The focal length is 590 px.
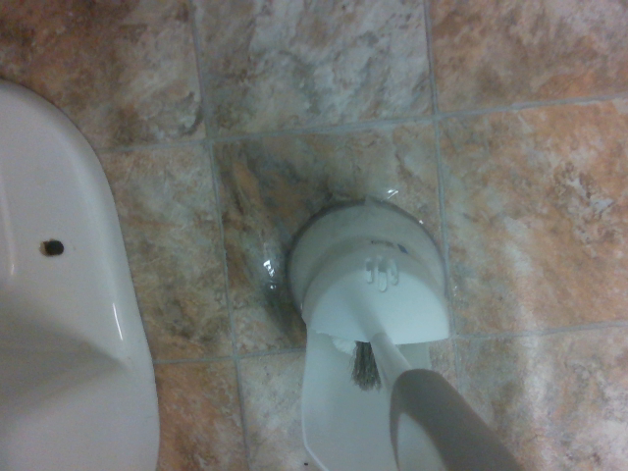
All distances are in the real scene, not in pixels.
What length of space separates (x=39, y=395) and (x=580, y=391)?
443mm

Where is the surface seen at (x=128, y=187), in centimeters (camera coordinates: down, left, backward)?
(-3.6, 16.4, -52.6)

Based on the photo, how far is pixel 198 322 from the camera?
1.763 feet

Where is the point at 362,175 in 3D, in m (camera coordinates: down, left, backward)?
(-0.047, -0.041, -0.514)

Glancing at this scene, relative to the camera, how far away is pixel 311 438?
0.392 m

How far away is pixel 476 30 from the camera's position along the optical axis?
0.492 m

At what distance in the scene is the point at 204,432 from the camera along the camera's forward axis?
551 millimetres

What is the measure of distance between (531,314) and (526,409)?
0.086 meters

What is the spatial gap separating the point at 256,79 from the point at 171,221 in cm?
14.4

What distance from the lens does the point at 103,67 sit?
51.2 cm

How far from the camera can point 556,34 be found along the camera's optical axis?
491mm

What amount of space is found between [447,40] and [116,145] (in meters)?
0.296

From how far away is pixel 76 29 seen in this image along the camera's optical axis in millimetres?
510

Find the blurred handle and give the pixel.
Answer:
(446,423)

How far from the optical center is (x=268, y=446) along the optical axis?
54.9 cm

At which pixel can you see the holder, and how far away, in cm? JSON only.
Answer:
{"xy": [368, 285], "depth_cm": 35.6}
